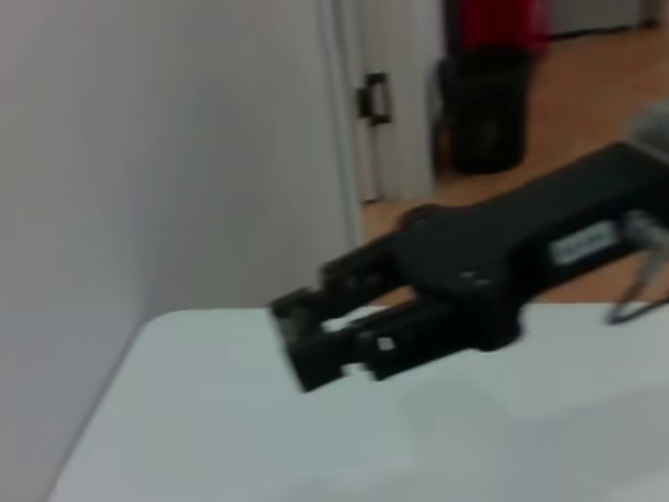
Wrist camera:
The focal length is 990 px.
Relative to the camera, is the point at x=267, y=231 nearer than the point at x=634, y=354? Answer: No
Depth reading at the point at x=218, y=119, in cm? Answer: 88.4
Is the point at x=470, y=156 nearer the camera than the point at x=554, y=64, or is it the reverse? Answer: point at x=470, y=156
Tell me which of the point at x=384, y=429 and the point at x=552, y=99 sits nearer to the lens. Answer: point at x=384, y=429
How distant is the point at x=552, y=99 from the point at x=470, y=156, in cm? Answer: 38.3
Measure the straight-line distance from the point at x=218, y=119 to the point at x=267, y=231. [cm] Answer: 18.0
